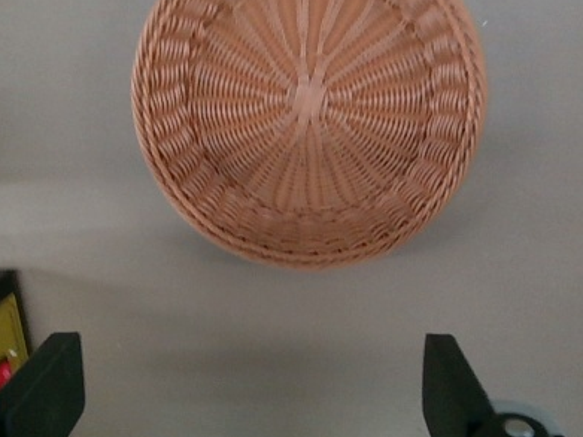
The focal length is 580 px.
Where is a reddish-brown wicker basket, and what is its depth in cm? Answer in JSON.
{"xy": [307, 81], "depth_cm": 51.5}
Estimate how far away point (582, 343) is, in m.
0.56
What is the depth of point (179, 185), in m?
0.50
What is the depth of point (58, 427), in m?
0.13
